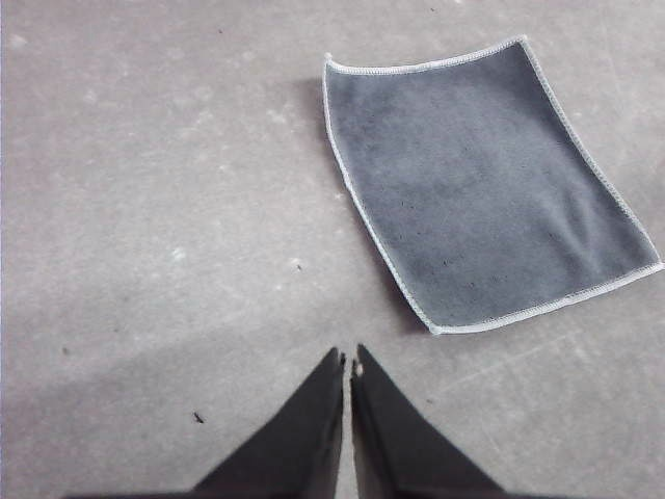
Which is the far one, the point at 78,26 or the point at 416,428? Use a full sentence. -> Of the point at 78,26 and the point at 416,428, the camera is farther from the point at 78,26.
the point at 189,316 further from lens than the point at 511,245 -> No
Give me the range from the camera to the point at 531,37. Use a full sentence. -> The point at 531,37 is at a depth of 51.7 cm.
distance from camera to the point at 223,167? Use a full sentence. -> Measured from the camera, the point at 223,167 is 35.9 cm away.
